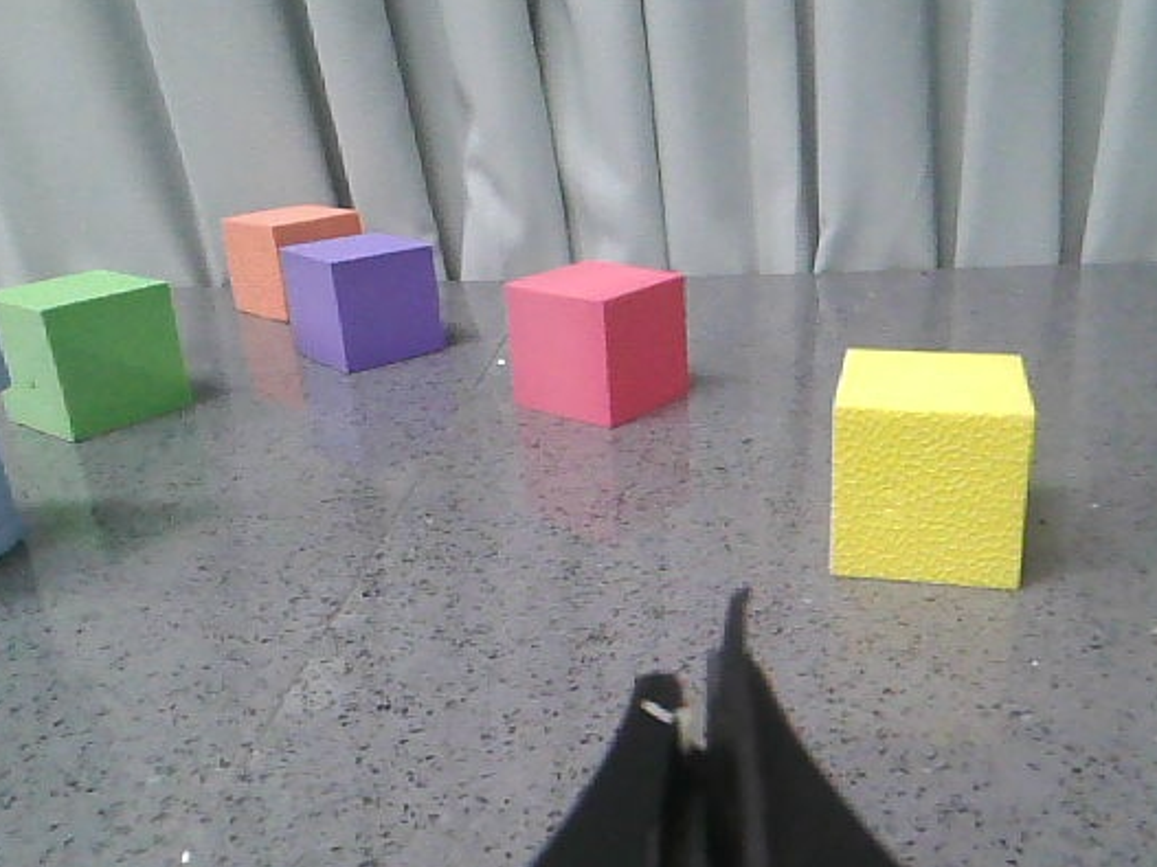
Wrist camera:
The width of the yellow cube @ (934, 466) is 5.9 centimetres.
